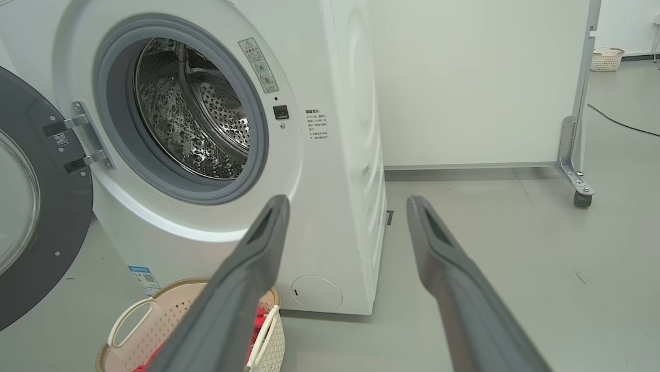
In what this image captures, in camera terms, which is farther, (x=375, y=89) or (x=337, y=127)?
(x=375, y=89)

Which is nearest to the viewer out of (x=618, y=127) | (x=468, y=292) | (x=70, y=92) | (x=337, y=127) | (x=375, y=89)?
(x=468, y=292)

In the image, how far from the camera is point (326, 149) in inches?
17.50

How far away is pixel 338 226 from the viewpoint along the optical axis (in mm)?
506

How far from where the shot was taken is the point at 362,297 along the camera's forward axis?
0.579m

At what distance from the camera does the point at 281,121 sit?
18.09 inches

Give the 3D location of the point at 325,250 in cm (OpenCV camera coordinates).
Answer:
(-1.1, 11.5, 53.8)

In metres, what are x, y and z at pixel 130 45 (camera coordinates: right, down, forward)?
(-0.309, -0.217, 0.465)

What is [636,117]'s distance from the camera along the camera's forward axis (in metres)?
1.330

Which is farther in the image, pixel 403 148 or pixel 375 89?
pixel 403 148

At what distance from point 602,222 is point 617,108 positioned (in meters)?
1.124

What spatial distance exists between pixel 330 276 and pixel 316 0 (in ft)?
1.450

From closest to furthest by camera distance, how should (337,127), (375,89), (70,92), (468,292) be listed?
(468,292) < (337,127) < (70,92) < (375,89)

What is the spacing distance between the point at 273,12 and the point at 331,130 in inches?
6.38

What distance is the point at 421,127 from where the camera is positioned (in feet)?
3.259

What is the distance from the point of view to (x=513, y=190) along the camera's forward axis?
3.177ft

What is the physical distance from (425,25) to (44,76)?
0.880 meters

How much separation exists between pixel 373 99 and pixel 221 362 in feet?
2.508

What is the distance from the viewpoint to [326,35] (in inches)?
14.94

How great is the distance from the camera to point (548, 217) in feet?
2.690

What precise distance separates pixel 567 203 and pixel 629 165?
14.33 inches

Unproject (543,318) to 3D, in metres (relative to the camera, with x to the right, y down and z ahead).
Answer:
(0.415, 0.257, 0.558)

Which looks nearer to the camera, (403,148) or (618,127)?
(403,148)
